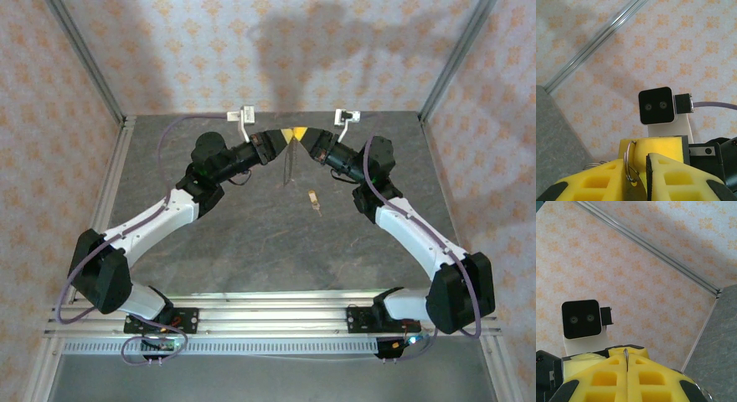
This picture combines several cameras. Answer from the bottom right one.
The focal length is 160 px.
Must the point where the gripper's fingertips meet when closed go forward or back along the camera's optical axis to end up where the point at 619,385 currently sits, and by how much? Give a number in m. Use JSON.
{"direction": "back", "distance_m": 0.033}

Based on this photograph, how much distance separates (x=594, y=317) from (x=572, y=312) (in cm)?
2.4

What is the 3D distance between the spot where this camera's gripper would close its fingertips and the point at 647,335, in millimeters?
696

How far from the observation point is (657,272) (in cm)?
81.7

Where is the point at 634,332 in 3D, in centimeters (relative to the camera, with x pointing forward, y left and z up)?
(76.5, 0.9, -14.3)

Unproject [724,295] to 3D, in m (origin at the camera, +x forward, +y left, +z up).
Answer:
(0.746, -0.392, 0.029)

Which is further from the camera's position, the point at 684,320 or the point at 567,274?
the point at 684,320

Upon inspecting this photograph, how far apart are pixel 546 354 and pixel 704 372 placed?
0.540 meters

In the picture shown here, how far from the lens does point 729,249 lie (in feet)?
1.925

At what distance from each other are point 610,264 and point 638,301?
22.1 centimetres

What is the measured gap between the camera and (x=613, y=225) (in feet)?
2.560

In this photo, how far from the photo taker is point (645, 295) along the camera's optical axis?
2.604ft

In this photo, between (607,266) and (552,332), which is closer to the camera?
(552,332)

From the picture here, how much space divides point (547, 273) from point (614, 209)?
412mm

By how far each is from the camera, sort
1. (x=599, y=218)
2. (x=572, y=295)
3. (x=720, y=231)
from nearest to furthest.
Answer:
(x=720, y=231) < (x=572, y=295) < (x=599, y=218)

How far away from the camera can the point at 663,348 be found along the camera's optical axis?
78.5cm

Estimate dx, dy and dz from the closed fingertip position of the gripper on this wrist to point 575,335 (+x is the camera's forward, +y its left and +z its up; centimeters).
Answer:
(8.3, 6.3, -0.4)

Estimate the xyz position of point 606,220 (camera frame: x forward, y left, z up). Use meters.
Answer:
(0.773, 0.142, 0.387)

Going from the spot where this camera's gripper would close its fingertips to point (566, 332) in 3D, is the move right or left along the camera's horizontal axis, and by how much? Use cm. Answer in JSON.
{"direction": "left", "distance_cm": 7.3}

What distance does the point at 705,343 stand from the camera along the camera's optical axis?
67.1cm

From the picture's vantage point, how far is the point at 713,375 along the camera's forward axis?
54.1 cm

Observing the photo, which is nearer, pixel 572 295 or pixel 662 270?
pixel 572 295

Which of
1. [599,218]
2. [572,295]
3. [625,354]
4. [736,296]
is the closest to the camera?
[625,354]

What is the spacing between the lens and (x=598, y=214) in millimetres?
765

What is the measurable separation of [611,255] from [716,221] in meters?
0.456

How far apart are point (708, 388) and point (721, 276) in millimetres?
471

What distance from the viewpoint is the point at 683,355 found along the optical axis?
801 millimetres
